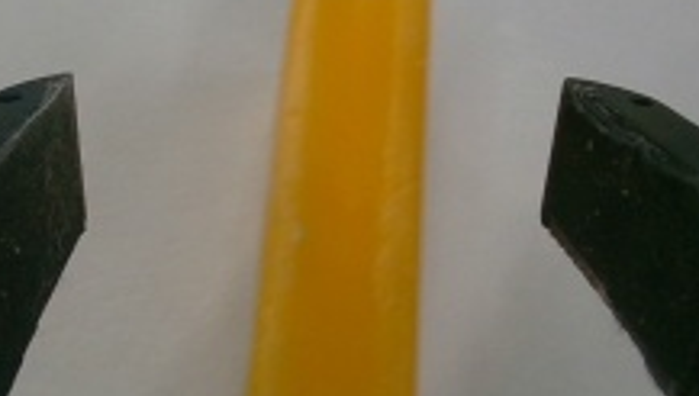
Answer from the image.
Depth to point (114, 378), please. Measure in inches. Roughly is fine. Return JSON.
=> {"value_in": 7}
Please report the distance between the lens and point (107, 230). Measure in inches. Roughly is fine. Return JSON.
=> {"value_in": 8}
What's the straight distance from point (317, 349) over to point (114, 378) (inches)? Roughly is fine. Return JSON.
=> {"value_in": 3}
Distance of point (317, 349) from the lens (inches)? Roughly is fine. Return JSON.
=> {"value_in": 5}
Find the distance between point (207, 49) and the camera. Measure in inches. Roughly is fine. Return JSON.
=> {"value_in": 8}
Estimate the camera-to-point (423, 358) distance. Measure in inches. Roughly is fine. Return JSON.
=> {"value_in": 8}
